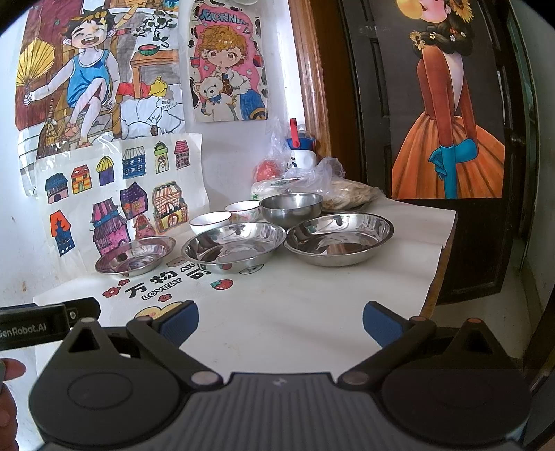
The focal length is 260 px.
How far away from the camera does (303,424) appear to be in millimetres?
41

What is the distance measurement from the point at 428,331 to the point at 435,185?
103.3 cm

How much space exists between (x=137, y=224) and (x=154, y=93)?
284mm

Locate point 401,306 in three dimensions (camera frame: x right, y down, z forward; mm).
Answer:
(128, 69, 245)

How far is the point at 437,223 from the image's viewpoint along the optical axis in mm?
439

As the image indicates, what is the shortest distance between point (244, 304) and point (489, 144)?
1.175m

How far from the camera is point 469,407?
36 millimetres

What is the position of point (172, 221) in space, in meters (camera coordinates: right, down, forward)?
(-0.237, -0.043, 0.530)

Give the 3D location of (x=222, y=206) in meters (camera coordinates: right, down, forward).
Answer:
(-0.147, -0.088, 0.639)

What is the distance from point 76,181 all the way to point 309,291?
449 mm

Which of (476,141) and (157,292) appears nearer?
(157,292)

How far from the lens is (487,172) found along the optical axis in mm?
828

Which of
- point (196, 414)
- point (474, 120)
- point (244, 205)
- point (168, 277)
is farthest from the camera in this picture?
point (474, 120)

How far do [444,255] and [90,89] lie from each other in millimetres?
684

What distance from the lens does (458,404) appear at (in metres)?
0.038

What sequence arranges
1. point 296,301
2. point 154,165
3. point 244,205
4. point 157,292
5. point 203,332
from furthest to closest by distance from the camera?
1. point 244,205
2. point 154,165
3. point 157,292
4. point 296,301
5. point 203,332

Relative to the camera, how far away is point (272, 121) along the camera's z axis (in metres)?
0.712

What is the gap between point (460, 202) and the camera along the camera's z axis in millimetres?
901

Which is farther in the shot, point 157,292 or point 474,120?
point 474,120

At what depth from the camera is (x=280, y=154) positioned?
0.648 m

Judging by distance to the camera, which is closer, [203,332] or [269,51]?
[203,332]

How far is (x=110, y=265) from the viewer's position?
0.395 metres

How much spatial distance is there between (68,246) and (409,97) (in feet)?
3.669
